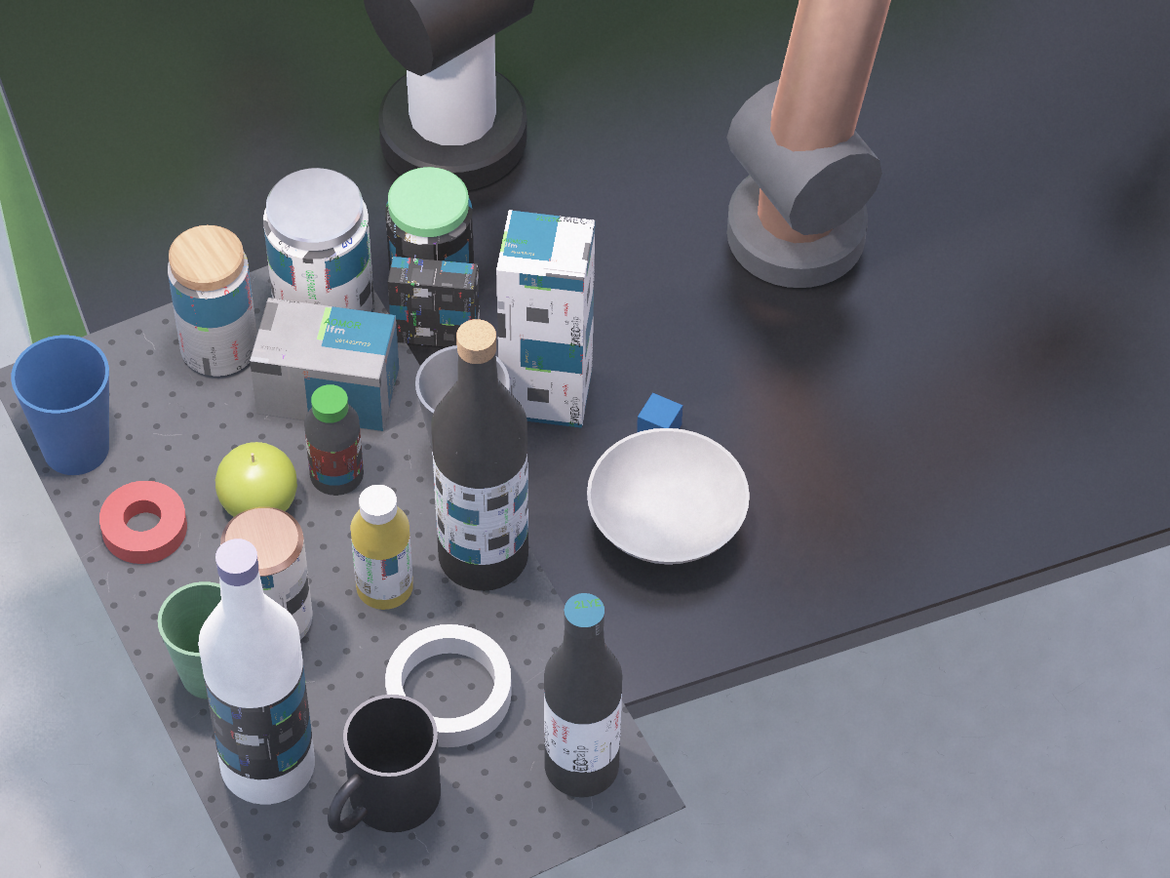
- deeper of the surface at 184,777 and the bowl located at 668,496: surface at 184,777
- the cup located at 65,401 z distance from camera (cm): 264
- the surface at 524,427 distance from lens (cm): 243
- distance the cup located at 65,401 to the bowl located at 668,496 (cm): 52
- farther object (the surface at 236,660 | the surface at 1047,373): surface at 1047,373
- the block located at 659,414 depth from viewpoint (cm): 264
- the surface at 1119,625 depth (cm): 333
